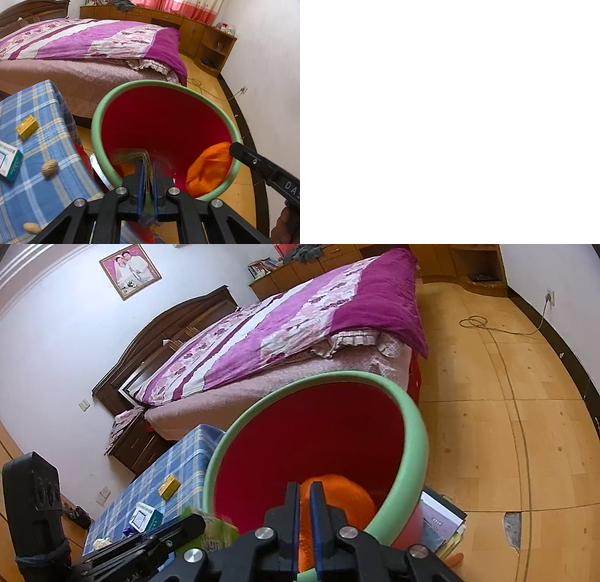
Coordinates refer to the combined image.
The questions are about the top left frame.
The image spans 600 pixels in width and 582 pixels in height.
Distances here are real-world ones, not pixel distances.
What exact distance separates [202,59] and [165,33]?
4.804ft

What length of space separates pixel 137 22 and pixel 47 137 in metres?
1.91

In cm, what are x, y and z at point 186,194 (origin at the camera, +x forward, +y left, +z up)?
(7.2, -2.2, -4.3)

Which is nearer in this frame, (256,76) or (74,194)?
(74,194)

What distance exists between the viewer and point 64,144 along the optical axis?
177mm

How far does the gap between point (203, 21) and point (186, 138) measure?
309.5 cm

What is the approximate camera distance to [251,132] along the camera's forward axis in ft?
3.44

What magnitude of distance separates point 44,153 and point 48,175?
0.130 feet

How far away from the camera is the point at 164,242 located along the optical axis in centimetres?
22.5

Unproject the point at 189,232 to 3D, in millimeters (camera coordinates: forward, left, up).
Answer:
(44, -18, -48)

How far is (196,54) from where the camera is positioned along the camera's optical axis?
7.369 ft

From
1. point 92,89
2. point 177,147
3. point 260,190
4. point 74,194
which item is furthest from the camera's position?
point 260,190

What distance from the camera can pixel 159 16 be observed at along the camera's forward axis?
2108 mm

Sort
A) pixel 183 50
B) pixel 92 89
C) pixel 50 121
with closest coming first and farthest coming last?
pixel 50 121
pixel 92 89
pixel 183 50

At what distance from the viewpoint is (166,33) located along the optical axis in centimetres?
104.7

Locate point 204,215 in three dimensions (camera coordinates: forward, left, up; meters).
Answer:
(0.060, -0.031, -0.052)

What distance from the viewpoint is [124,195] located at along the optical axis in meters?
0.07

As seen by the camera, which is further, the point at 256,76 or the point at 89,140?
the point at 256,76

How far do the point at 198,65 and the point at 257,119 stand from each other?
150.3 centimetres

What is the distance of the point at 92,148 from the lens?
0.17m

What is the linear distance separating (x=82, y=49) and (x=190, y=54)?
2349mm

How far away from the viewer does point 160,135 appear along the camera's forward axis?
36.3 cm

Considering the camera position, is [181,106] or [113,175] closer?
[113,175]
